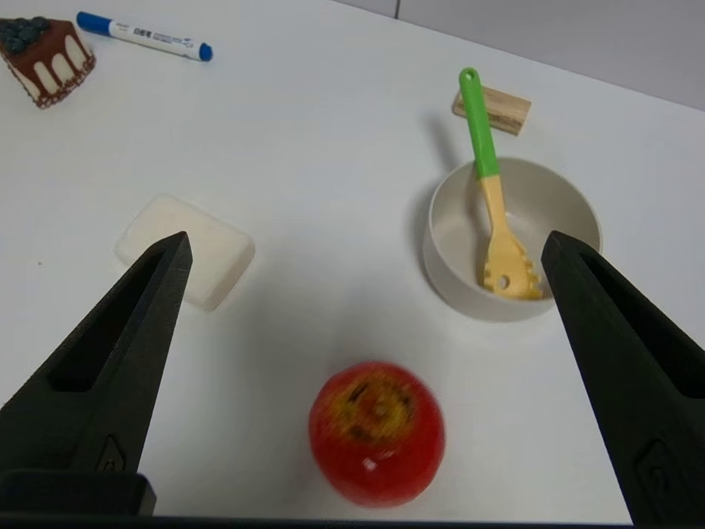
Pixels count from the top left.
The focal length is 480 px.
Question: what is distance of the spoon to the camera
(1) 34.8 cm
(2) 9.0 cm
(3) 17.7 cm
(4) 68.5 cm
Answer: 1

Question: Do you know how wide the red apple is?
(1) 2.6 cm
(2) 7.1 cm
(3) 4.3 cm
Answer: 2

Question: Work out how far the bowl is from the camera's viewpoint.
(1) 323.7 cm
(2) 30.5 cm
(3) 147.4 cm
(4) 67.1 cm
Answer: 2

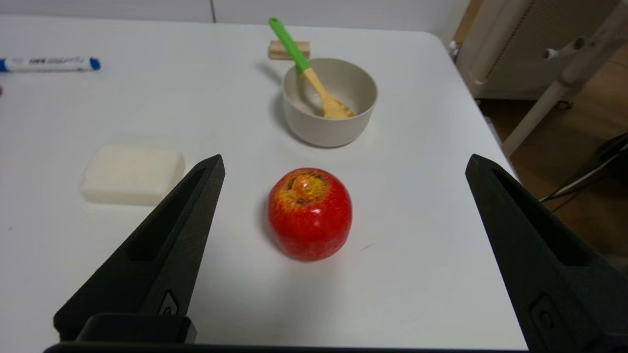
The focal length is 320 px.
Question: what is distance of the spoon to the camera
(1) 62.7 cm
(2) 39.2 cm
Answer: 2

Question: Do you know how wide the apple is?
(1) 13.6 cm
(2) 7.2 cm
Answer: 2

Question: Work out how far the apple is from the camera's viewpoint.
(1) 25.6 cm
(2) 46.1 cm
Answer: 1

